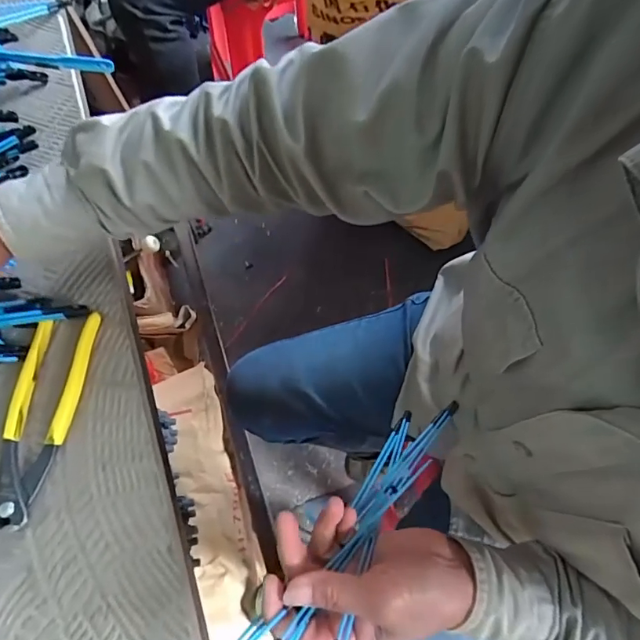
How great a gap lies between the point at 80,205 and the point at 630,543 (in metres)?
0.386

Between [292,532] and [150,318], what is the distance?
80.2 cm

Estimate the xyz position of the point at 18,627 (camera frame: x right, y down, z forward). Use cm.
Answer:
(-20.6, 21.0, 32.0)

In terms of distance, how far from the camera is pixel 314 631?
278 millimetres

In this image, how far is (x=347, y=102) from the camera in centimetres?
27.0

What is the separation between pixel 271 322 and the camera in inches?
45.18

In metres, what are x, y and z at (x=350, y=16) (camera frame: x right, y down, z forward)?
(0.051, -0.515, 0.783)

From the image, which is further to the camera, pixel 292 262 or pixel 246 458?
pixel 292 262

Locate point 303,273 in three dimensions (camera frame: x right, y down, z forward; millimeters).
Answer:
(-43, -120, 1189)

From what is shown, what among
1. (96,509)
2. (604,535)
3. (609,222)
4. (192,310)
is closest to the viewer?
(609,222)

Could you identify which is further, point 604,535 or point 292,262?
point 292,262

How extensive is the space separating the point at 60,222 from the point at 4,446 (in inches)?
6.94

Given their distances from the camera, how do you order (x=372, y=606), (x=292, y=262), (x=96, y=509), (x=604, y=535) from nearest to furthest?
(x=604, y=535) < (x=372, y=606) < (x=96, y=509) < (x=292, y=262)

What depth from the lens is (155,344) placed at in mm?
1049

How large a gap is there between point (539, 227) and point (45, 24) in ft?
1.885

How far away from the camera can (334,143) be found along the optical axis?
283 millimetres

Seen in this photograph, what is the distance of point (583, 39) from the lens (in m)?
0.190

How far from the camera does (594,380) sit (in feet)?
0.703

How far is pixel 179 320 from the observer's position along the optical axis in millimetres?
1034

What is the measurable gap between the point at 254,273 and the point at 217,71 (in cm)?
58.0

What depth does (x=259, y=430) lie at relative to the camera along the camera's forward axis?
2.111 ft

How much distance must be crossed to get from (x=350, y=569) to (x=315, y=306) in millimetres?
889

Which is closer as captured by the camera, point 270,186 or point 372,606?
point 372,606
